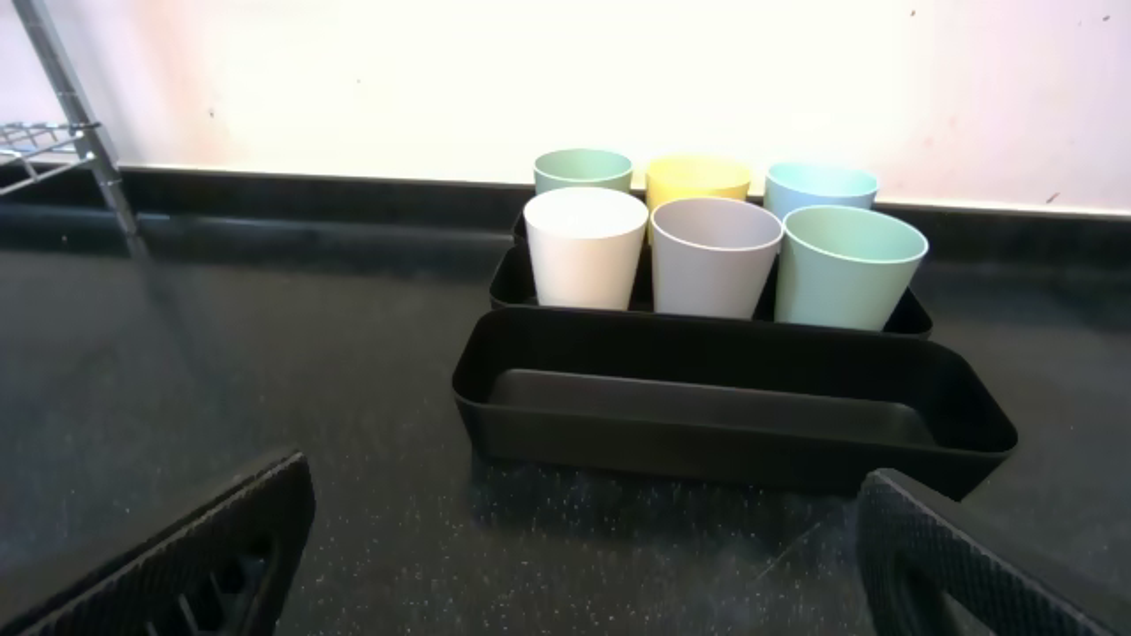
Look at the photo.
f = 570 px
Q1. To get the slightly white cup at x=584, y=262 to the black tray at x=790, y=407, which way does it have to go in the frame: down or up?
A. down
B. up
A1. A.

Q2. To reach the slightly white cup, does the black tray at x=790, y=407 need to go left or right, judging by the image?
A. left
B. right
A2. A.

